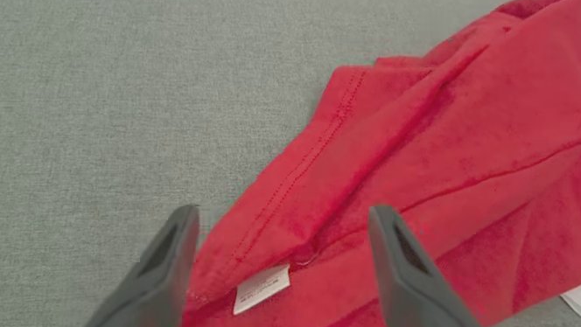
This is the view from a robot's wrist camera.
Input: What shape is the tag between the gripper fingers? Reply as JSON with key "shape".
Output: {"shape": "rectangular"}
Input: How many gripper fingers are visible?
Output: Two fingers
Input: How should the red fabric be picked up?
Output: Pinch a fold and lift gently
Input: From the camera, how far is the spot at (x=416, y=107) in cm?
Output: 21.5 centimetres
